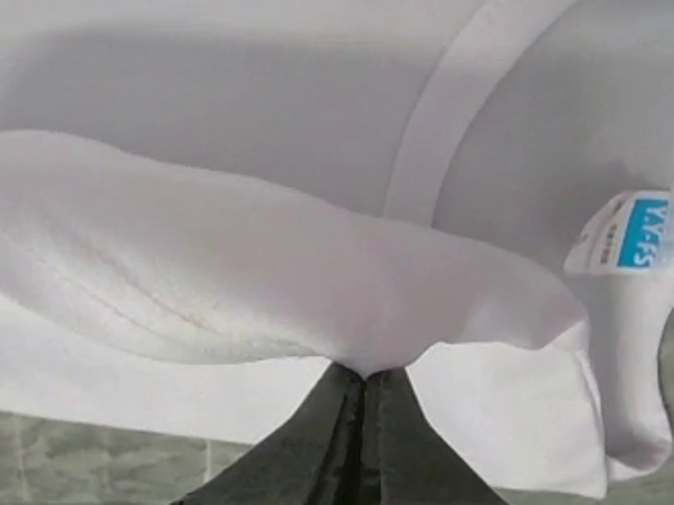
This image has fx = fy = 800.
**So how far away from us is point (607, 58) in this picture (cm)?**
18.9 cm

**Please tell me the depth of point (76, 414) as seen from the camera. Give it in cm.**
30.5 cm

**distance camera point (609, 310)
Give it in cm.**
23.7 cm

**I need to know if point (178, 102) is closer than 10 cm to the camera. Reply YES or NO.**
NO

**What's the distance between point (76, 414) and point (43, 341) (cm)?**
4.0 cm

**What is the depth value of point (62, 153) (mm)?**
223 mm

